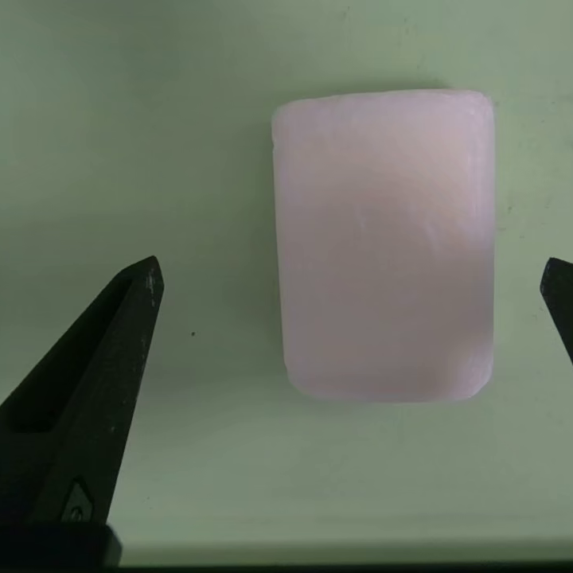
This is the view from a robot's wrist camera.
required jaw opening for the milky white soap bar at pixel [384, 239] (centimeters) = 6
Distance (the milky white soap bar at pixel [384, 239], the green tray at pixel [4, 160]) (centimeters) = 13
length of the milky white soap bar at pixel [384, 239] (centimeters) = 9
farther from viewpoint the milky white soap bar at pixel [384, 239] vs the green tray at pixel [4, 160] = green tray
